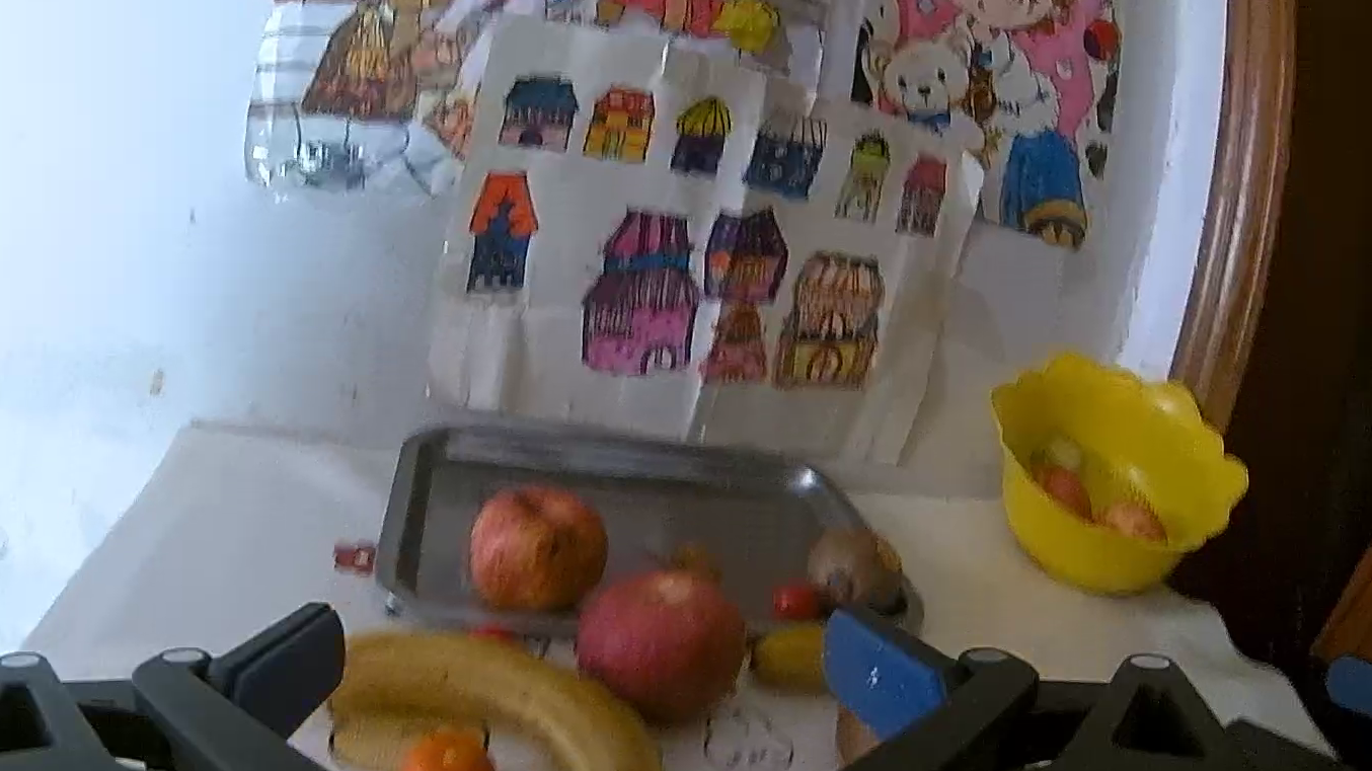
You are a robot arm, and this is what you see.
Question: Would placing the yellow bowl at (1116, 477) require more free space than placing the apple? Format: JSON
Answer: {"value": "yes"}

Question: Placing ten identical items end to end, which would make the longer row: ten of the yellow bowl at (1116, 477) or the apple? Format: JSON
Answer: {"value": "the yellow bowl"}

